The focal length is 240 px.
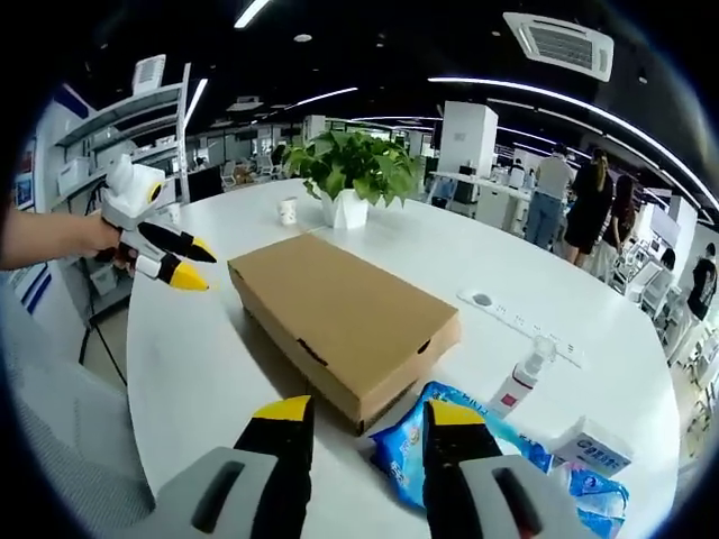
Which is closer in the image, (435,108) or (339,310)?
(339,310)

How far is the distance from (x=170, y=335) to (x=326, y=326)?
0.991 feet

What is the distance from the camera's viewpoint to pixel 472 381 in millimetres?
275

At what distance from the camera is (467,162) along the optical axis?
171.57 inches

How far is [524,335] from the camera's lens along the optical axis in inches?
13.76

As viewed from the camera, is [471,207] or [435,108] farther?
[435,108]

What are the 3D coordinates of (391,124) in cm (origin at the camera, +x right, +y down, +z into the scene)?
(65.8, -456.8, 538.7)

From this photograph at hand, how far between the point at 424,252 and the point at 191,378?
56.4 centimetres

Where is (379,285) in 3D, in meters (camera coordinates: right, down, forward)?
(0.013, -0.004, 0.277)

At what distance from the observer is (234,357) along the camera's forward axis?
27.8cm

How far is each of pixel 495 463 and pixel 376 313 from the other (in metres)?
0.190

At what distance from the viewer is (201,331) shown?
0.307m

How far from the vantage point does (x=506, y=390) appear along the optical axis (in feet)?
0.636

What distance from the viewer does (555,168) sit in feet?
5.327

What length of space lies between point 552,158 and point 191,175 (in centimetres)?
371.4

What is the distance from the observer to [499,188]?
8.547 feet

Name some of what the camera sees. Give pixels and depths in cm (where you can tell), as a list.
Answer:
- pack [403, 448]: 17.0 cm
- box [343, 320]: 22.5 cm
- bottle [522, 376]: 17.6 cm
- small carton [590, 446]

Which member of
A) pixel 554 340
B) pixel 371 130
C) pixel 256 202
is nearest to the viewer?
pixel 554 340
